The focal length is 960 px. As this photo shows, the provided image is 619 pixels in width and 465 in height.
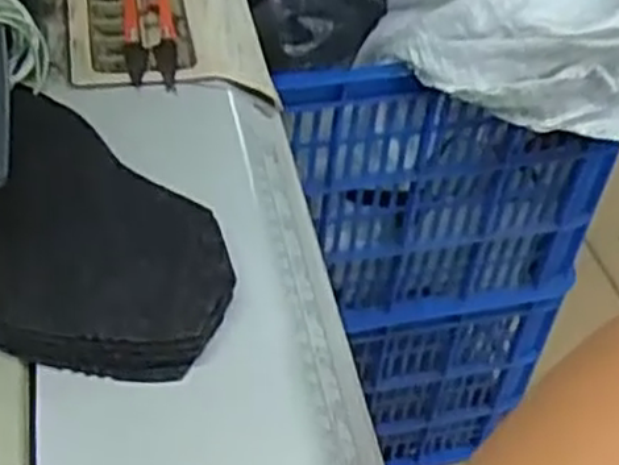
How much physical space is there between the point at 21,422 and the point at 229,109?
0.640 feet

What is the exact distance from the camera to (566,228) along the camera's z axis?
2.986 feet

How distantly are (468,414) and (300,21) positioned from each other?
1.714 feet

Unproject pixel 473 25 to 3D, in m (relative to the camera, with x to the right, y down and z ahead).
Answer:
(0.116, -0.147, 0.705)

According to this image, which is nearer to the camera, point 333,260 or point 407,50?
point 407,50

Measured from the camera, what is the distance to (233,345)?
0.353m

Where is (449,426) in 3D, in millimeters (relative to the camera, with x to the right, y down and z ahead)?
(160, 222, 1091)

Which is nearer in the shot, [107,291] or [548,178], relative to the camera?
[107,291]

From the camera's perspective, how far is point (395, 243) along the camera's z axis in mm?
868

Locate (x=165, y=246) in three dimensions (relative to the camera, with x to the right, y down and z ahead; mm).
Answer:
(-55, 6, 363)

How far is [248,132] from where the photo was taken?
1.495ft

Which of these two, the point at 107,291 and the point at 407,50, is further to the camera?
the point at 407,50

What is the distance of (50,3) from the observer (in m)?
0.501

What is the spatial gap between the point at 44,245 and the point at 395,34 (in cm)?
44.1

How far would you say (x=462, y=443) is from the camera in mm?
1133

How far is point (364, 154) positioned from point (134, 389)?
50.2 cm

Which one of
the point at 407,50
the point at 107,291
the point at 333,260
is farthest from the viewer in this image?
the point at 333,260

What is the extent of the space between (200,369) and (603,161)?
0.617 m

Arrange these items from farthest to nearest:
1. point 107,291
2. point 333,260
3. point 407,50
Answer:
point 333,260 → point 407,50 → point 107,291

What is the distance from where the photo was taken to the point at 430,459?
1122mm

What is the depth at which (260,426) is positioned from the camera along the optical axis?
33.1 cm

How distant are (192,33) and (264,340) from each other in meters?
0.207

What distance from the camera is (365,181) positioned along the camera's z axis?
0.821 metres
